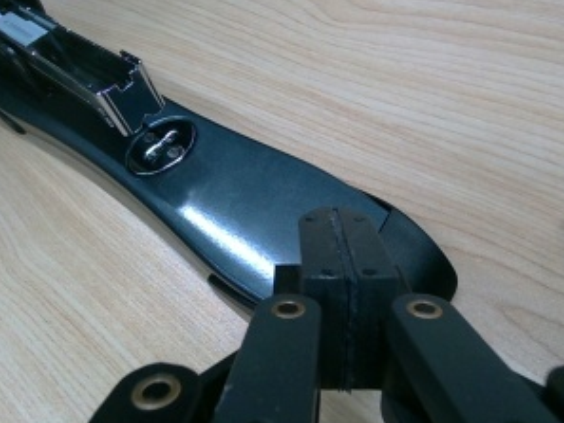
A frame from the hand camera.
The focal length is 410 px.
**Relative to the camera, is the surface at (10,277) nearer than the surface at (293,272)?**
No.

**Tell me which of the surface at (424,209) and the surface at (405,46) sits nearer to the lens.**
The surface at (424,209).

**So how far away from us is the surface at (373,177) in this picture (cm)?**
Approx. 14.6 cm.

**Distance of the surface at (84,57) from the lens (cm)?**
Approx. 14.4 cm.

**What's the depth of the surface at (207,202) in this frame (cm)?**
Approx. 13.5 cm.

